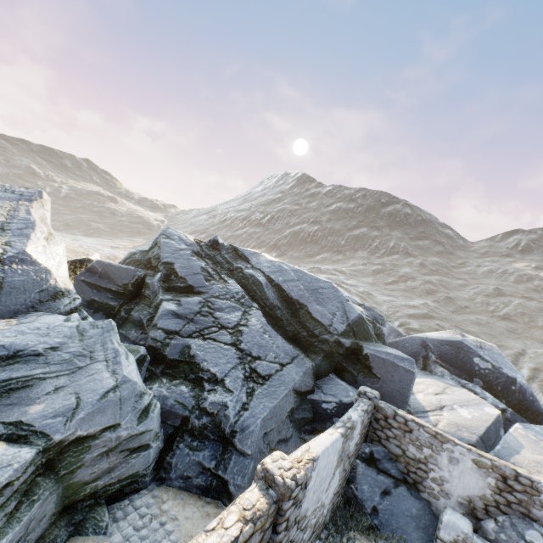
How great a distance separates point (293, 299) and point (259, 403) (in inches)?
235

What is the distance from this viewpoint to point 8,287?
27.6 ft

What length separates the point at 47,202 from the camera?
530 inches

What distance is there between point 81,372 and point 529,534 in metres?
12.2

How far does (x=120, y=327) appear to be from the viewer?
12953 millimetres

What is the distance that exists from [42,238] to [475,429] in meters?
18.2

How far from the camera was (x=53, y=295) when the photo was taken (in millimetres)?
9609

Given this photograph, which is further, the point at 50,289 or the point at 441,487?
the point at 50,289

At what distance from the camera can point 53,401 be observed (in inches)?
231

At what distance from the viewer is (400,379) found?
11.6 meters

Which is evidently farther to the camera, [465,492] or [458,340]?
[458,340]

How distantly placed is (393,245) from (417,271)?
14274 mm

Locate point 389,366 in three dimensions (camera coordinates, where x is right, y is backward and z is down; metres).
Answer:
(5.10, -11.69, 4.11)

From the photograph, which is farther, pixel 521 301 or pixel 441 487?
pixel 521 301

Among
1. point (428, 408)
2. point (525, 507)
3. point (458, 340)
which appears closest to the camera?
point (525, 507)

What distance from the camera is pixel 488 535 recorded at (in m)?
7.47

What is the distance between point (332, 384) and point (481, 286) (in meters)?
63.9

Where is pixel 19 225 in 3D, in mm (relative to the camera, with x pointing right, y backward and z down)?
(-9820, -10562, -1799)

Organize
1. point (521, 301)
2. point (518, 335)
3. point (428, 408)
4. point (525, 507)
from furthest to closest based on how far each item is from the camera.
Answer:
point (521, 301), point (518, 335), point (428, 408), point (525, 507)

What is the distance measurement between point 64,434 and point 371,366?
1067 centimetres

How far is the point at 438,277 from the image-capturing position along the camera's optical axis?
6169cm

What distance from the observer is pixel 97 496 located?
631 centimetres

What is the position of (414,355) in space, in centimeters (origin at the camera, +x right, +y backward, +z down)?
(911, -1730, 532)
